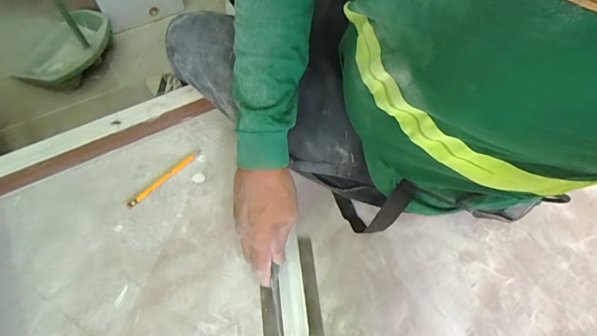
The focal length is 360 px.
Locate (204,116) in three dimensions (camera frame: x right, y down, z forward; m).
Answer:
(-0.167, -0.092, 0.639)

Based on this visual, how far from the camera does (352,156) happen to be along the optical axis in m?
0.462

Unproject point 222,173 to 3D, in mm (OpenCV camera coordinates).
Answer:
(-125, 8, 590)

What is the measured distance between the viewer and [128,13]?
4.007 feet

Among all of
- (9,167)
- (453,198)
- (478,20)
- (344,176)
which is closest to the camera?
(478,20)

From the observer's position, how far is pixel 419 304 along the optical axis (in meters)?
0.511

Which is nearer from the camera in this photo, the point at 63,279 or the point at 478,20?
the point at 478,20

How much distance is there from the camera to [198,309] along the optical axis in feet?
1.614

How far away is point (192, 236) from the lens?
0.539m

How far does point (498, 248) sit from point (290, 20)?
454 millimetres

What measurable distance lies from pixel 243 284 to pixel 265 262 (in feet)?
0.275

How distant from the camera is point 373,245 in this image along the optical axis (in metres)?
0.547

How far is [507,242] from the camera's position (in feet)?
1.828

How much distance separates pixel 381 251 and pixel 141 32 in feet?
3.646

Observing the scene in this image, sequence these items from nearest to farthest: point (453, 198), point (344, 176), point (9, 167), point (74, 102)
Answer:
point (453, 198), point (344, 176), point (9, 167), point (74, 102)

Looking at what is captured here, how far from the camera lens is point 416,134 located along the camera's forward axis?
1.013 ft

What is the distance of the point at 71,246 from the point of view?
0.523 meters

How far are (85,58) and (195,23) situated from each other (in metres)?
0.706

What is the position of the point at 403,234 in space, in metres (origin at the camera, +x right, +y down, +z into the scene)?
(0.163, 0.103, 0.556)

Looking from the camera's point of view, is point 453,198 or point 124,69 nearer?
point 453,198

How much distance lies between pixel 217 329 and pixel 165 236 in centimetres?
15.6

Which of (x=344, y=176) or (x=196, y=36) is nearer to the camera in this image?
(x=344, y=176)

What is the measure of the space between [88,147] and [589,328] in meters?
0.784
